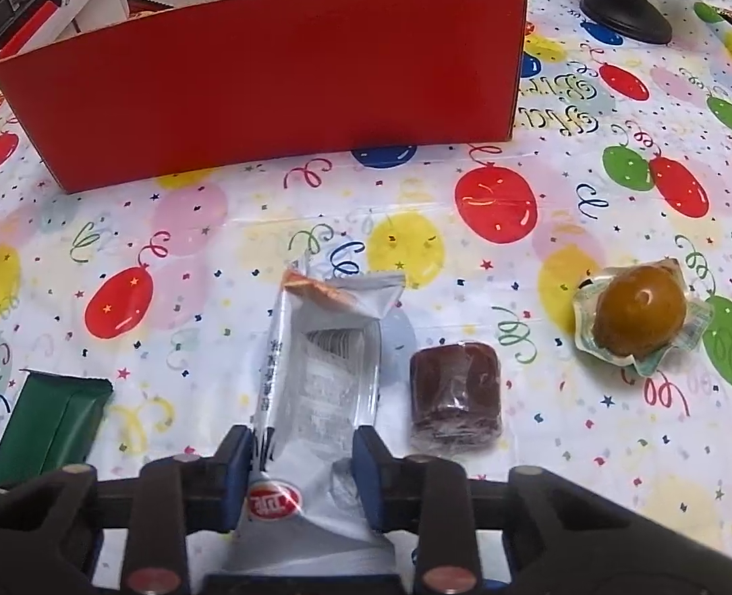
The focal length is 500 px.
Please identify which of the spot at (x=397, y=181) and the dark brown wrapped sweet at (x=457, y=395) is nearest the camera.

The dark brown wrapped sweet at (x=457, y=395), I think.

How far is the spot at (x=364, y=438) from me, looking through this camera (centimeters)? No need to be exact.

About 12 centimeters.

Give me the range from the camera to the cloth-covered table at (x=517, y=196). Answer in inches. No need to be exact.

Roughly 10 inches.

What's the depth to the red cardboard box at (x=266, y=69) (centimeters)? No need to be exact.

22 centimeters from the camera.

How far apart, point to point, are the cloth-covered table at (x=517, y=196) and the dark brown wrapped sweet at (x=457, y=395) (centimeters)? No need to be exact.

~13 centimeters

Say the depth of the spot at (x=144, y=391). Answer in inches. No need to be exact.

It's roughly 8 inches from the lens.

